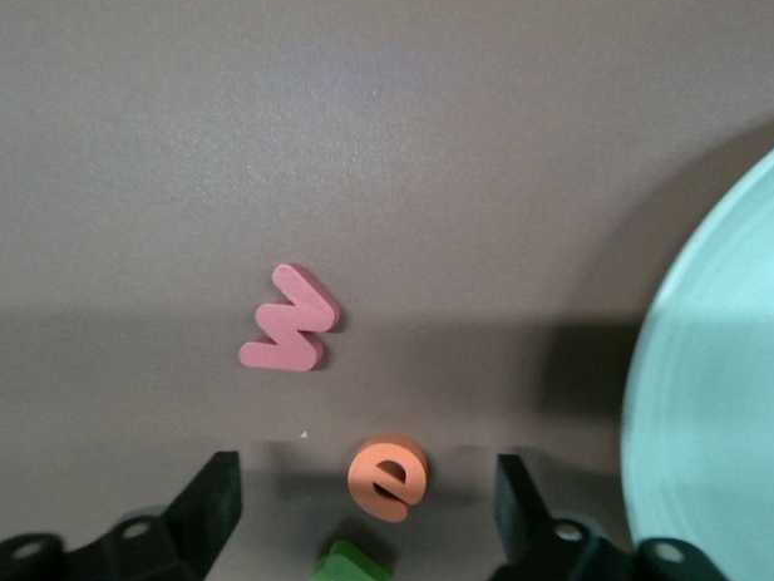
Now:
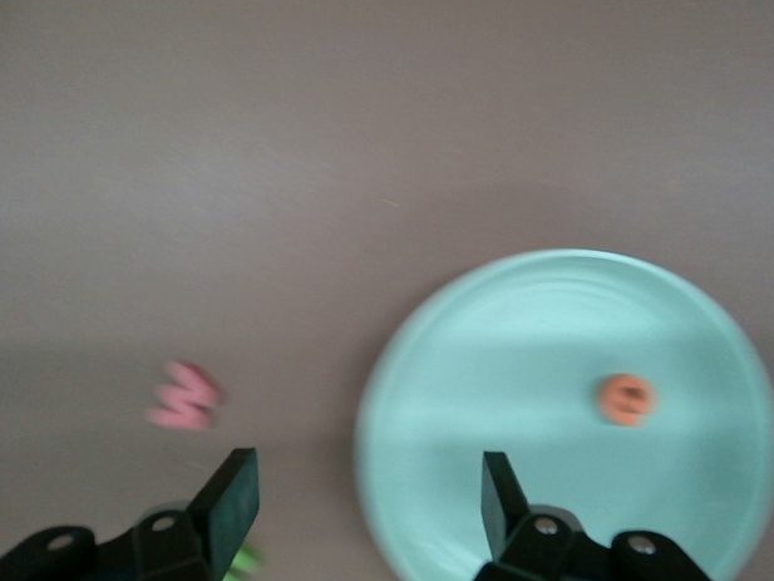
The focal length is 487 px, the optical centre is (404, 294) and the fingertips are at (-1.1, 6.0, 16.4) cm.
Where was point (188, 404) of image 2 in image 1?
[291, 329]
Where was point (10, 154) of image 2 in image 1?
out of view
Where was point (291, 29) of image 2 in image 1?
out of view
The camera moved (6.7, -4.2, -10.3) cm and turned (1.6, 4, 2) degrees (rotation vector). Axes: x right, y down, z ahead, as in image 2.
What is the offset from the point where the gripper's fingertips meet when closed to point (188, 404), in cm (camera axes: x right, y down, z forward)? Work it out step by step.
In image 1: (291, 329)
Lens distortion: small
With the camera's turn undone = (291, 329) rotated by (-1.6, -4, -2) degrees = (256, 348)
Disparity in x = 256 - 188 = 68 px
Pixels from centre = 256 - 404 = -148 px
Depth = (focal length * move right - pixels from centre * move ahead) / disparity = (487 * 6.7 - (-148) * (-10.3)) / 68 = (3262.9 - 1524.4) / 68 = 1738.5 / 68 = 25.6 cm
Right of the camera = (x - centre x) * depth / focal length = (188 - 404) * 25.6 / 487 = -11.4 cm
Down from the camera = (y - centre y) * depth / focal length = (404 - 294) * 25.6 / 487 = 5.8 cm
From the fingertips = (right, down, depth) - fingertips = (-11.4, 5.8, 25.6) - (-1.1, 6.0, 16.4) = (-10.3, -0.2, 9.2) cm
Would the fingertips close on that exact spot? no
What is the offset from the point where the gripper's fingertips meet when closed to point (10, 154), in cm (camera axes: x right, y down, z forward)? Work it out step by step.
In image 1: out of view, so can't triangulate
Estimated depth: about 25.5 cm
Right of the camera: about -20.9 cm
Down from the camera: about -7.4 cm
From the fingertips = (right, down, depth) - fingertips = (-20.9, -7.4, 25.5) - (-1.1, 6.0, 16.4) = (-19.8, -13.4, 9.1) cm
Would the fingertips close on that exact spot? no
